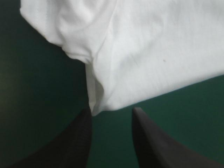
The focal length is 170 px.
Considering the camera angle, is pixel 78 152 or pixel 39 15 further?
pixel 39 15

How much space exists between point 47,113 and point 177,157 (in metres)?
0.131

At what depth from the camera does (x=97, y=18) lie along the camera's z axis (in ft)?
0.453

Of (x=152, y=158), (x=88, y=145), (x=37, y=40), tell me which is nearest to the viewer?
(x=152, y=158)

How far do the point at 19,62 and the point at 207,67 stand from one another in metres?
0.189

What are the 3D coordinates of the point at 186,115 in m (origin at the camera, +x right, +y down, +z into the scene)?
(0.087, 0.046, 0.201)

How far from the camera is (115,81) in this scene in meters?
0.160

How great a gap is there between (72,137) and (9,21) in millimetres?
114

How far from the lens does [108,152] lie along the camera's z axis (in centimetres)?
18.8

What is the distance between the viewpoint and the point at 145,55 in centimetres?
17.1

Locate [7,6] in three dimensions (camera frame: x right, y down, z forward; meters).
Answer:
(-0.082, -0.054, 0.138)

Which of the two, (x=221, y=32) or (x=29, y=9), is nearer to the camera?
(x=29, y=9)

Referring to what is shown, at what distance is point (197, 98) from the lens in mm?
199

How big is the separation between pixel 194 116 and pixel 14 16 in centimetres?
20.9

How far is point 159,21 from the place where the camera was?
0.168 m

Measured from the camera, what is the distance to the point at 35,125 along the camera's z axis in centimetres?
16.4

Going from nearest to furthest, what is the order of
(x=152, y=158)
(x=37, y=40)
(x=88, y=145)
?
(x=152, y=158)
(x=88, y=145)
(x=37, y=40)

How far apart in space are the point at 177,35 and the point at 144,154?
0.130 meters

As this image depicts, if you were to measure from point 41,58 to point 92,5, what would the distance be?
6.4 cm

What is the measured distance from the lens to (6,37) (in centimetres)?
14.3

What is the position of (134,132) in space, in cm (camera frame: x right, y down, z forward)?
(1.5, 3.6, 10.9)

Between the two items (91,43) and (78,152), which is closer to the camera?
(78,152)

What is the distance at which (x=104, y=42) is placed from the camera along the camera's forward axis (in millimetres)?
147
